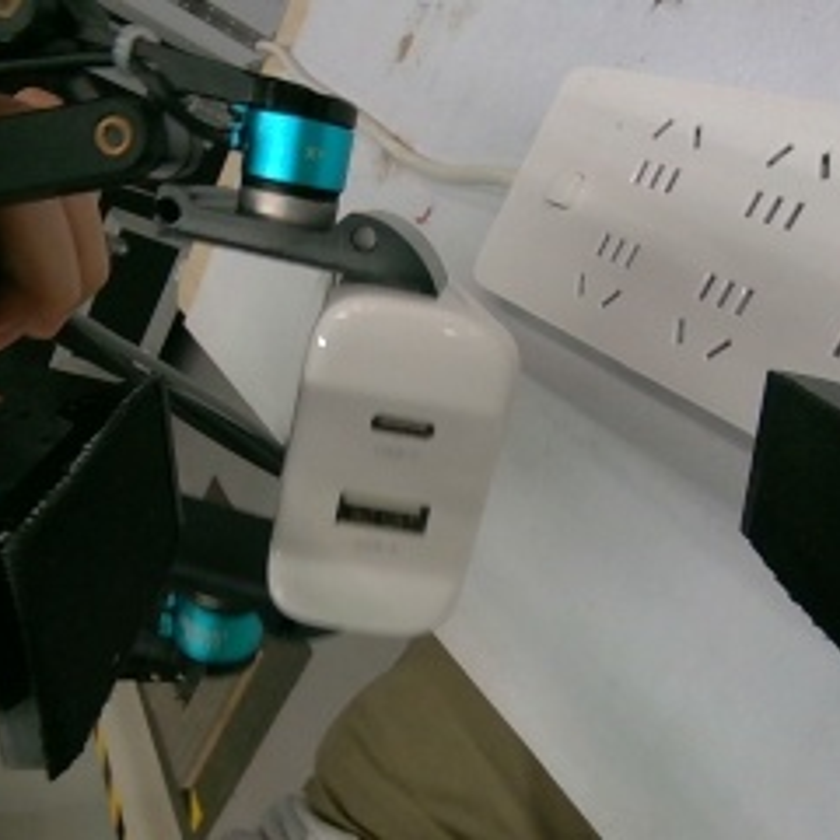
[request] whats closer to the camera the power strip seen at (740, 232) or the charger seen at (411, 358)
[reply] The charger is nearer.
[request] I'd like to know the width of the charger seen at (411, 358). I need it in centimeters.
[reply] Looks like 3.1 cm.
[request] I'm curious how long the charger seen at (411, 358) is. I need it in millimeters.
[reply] Maybe 53 mm.
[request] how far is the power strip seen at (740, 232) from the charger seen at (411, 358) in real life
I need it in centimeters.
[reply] It comes to 14.5 cm.
